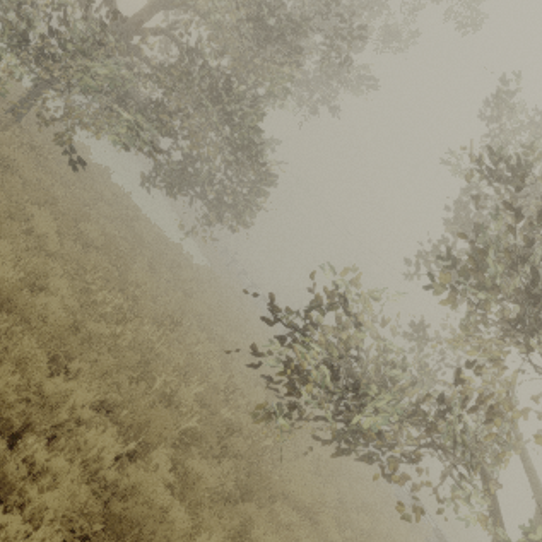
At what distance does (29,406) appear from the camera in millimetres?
5864

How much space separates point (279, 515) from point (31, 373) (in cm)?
487

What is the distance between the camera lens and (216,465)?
867 centimetres

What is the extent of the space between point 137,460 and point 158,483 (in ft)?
2.54

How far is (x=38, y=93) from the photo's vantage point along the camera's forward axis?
51.8ft

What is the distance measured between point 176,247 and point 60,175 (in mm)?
7682

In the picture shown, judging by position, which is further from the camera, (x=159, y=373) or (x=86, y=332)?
(x=159, y=373)

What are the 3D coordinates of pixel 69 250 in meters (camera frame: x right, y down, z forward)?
(-3.68, -0.35, 10.83)

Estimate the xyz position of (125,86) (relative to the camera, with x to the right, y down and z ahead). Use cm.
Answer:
(-320, -417, 1316)

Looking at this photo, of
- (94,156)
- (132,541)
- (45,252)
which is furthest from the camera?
(94,156)

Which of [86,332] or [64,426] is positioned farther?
[86,332]

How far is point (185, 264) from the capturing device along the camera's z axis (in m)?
22.4

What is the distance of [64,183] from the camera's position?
1571 cm

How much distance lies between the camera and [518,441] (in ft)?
25.3

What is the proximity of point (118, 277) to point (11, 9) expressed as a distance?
577cm

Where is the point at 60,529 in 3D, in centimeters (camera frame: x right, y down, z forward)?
(-178, 224, 493)

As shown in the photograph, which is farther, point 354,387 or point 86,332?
point 86,332

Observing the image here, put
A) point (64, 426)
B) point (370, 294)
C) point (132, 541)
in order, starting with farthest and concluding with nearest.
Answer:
point (370, 294), point (64, 426), point (132, 541)

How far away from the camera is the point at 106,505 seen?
5.75m

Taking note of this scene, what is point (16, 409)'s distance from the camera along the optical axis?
531 cm

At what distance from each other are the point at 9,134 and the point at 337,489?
38.7ft

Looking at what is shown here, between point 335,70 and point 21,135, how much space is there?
371 inches
